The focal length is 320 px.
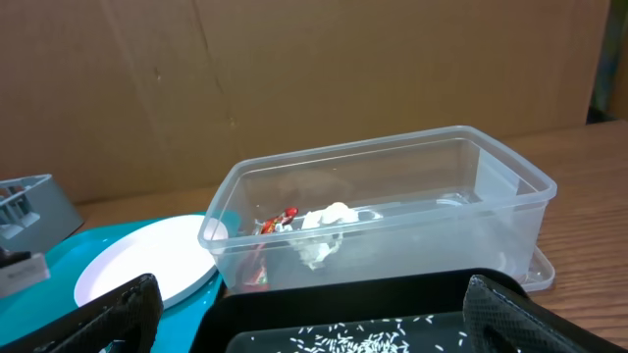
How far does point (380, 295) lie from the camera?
28.5 centimetres

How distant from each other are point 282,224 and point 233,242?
0.423ft

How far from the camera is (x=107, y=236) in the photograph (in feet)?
1.698

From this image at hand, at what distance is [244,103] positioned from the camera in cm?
58.5

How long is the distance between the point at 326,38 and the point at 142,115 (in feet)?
1.197

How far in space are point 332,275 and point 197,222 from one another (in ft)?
0.842

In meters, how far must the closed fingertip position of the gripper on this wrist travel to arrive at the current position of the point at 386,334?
0.218

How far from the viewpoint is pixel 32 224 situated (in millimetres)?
498

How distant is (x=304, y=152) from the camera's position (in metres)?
0.436

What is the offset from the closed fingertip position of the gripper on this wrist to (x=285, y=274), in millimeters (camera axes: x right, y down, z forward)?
(-25, 59, 208)

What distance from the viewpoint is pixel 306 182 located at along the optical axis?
0.451 m

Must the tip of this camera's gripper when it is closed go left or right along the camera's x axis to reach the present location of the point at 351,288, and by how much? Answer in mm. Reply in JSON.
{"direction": "right", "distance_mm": 37}

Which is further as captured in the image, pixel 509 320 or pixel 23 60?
pixel 23 60

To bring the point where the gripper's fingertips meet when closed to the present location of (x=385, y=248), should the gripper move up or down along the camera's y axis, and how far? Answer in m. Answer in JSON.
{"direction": "down", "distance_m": 0.031}

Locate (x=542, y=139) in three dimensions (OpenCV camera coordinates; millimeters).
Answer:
(418, -64, 571)

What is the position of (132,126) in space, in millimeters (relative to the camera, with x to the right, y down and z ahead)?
(-339, -92, 603)

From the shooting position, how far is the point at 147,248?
17.96 inches

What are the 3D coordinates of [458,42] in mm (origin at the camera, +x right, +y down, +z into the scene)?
(254, -228, 544)

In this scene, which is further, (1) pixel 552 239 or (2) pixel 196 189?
(2) pixel 196 189

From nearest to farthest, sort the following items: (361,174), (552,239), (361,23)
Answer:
1. (552,239)
2. (361,174)
3. (361,23)

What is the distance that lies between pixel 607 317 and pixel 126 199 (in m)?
0.752

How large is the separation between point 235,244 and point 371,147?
233mm

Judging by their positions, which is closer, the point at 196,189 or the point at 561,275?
the point at 561,275

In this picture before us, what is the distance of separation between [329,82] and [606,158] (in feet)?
1.468

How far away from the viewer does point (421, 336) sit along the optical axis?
0.269 metres

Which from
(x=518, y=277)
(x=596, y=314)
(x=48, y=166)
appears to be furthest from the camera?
(x=48, y=166)

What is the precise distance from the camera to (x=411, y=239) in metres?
0.282
